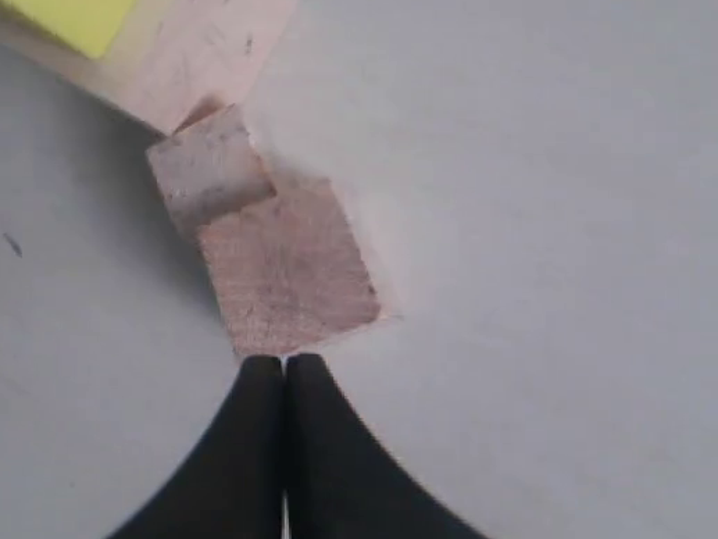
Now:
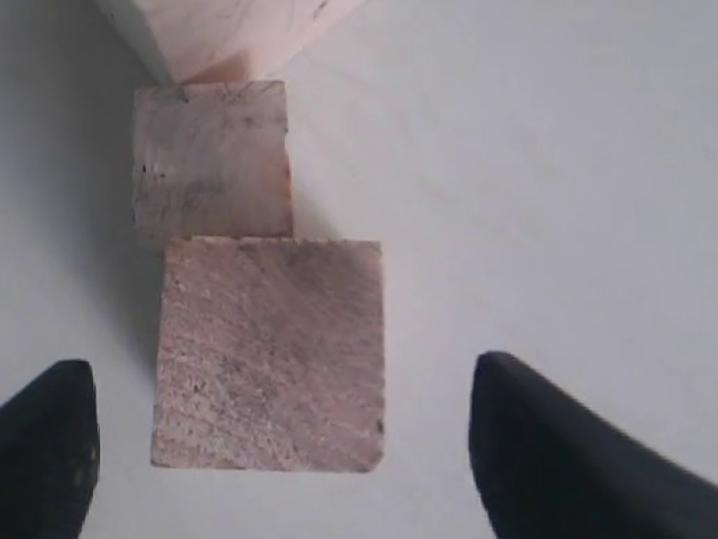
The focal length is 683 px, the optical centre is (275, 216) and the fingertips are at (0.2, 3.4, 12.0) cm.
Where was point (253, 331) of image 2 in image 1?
[269, 264]
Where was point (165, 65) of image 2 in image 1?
[154, 127]
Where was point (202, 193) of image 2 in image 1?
[210, 195]
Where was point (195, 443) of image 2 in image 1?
[260, 344]
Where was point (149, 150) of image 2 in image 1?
[169, 184]
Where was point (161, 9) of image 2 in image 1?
[127, 98]
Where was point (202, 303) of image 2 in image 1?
[232, 260]
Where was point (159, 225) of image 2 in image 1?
[191, 225]
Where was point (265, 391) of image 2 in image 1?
[291, 297]
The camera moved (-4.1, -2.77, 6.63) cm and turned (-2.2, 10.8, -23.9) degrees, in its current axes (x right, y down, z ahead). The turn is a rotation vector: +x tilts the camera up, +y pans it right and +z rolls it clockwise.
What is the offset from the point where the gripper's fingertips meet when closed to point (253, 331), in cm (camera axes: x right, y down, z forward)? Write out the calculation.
Match in image 1: (269, 264)
Lens distortion: small
With the camera's turn undone = (269, 264) rotated by (2.2, -10.8, 23.9) degrees = (128, 206)
Shift in x = 128 - 253 = -125 px
Pixels from centre = 128 - 275 = -147 px
Depth = (focal length * move right - pixels from centre * move ahead) / shift = (683 * (-4.1) - (-147) * 6.63) / (-125) = (-2800.3 - (-974.61)) / (-125) = -1825.69 / (-125) = 14.6 cm
Right of the camera = (x - centre x) * depth / focal length = (253 - 275) * 14.6 / 683 = -0.5 cm
Down from the camera = (y - centre y) * depth / focal length = (331 - 216) * 14.6 / 683 = 2.5 cm
Offset = (right, down, depth) - fingertips = (-0.5, 2.5, 14.6) - (0.2, 3.4, 12.0) = (-0.7, -0.9, 2.6) cm
Between the fingers? no
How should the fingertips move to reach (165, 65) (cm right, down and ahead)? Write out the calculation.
Match in image 1: (154, 127)
Lens distortion: small
With the camera's turn undone = (154, 127) rotated by (2.2, -10.8, 23.9) degrees = (73, 25)
Shift in x = 73 - 165 = -92 px
Pixels from centre = 73 - 275 = -202 px
Depth = (focal length * move right - pixels from centre * move ahead) / shift = (683 * (-4.1) - (-202) * 6.63) / (-92) = (-2800.3 - (-1339.26)) / (-92) = -1461.04 / (-92) = 15.9 cm
Right of the camera = (x - centre x) * depth / focal length = (165 - 275) * 15.9 / 683 = -2.6 cm
Down from the camera = (y - centre y) * depth / focal length = (65 - 216) * 15.9 / 683 = -3.5 cm
Offset = (right, down, depth) - fingertips = (-2.6, -3.5, 15.9) - (0.2, 3.4, 12.0) = (-2.8, -6.9, 3.9) cm
Between the fingers? no
